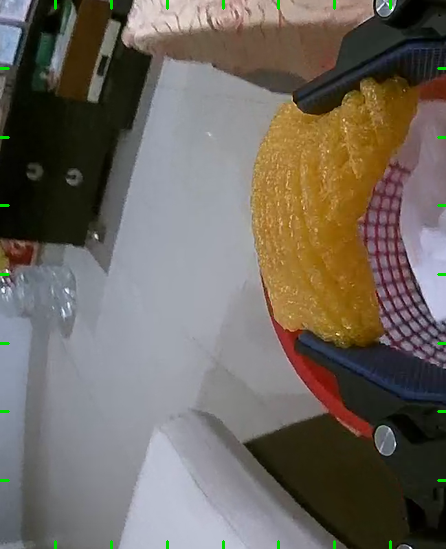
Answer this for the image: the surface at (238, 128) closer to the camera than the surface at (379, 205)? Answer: No.
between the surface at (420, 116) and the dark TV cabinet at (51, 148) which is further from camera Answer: That would be the dark TV cabinet at (51, 148).
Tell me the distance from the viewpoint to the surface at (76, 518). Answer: The depth is 184.1 centimeters.
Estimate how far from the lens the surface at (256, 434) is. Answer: Approximately 91.2 centimeters.
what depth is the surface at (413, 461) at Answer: About 7.0 centimeters.
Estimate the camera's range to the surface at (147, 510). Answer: Close to 42.3 centimeters.
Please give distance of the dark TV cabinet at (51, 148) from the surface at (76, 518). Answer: Somewhere around 178.6 centimeters.
